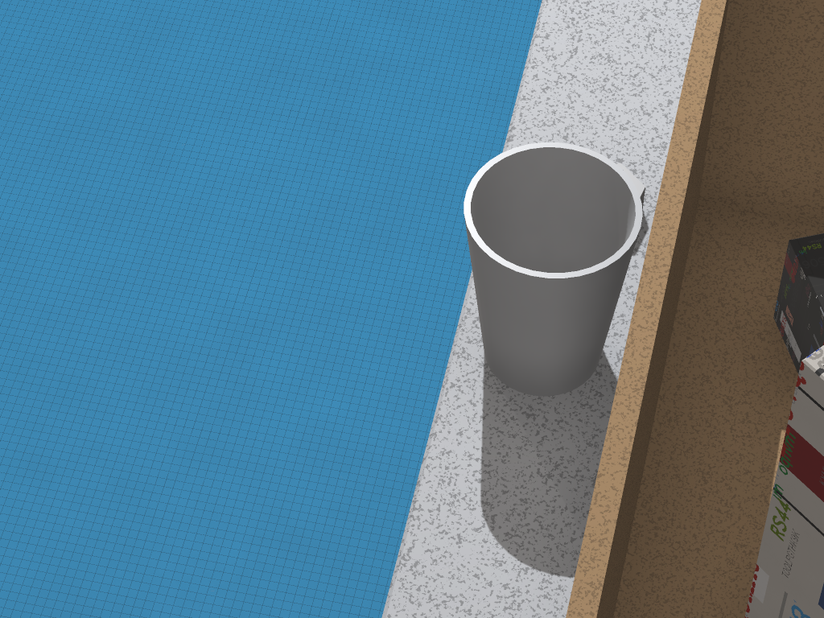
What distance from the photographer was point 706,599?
1.026 meters

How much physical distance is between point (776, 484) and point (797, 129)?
0.835ft

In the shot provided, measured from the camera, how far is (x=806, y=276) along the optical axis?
1.062 metres

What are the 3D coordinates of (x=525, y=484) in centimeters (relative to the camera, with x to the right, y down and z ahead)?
(5.1, 7.8, 106.6)

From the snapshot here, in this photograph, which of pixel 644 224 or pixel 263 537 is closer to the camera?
pixel 644 224

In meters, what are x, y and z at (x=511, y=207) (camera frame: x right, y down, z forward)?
(0.045, -0.046, 1.075)

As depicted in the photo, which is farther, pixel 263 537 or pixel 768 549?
pixel 263 537

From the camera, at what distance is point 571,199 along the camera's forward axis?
107.5 centimetres

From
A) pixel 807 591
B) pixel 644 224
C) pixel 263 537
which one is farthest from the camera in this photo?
pixel 263 537

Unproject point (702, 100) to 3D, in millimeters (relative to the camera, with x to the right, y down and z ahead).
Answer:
(120, -86, 979)

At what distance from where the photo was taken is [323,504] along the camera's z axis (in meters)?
2.153

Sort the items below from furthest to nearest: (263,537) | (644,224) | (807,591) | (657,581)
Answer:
(263,537) > (644,224) > (657,581) > (807,591)

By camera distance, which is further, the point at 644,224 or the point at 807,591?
the point at 644,224

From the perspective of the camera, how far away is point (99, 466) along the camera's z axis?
2178 millimetres

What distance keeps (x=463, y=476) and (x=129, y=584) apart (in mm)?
1081

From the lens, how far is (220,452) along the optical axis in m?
2.188

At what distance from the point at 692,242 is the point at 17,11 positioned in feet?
4.998

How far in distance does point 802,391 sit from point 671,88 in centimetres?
38.9

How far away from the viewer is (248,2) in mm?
2548

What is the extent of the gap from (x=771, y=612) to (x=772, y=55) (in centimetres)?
26.2

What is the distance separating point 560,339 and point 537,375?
0.109ft

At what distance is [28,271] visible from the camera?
2319 mm

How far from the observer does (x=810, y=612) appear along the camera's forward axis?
0.935 metres
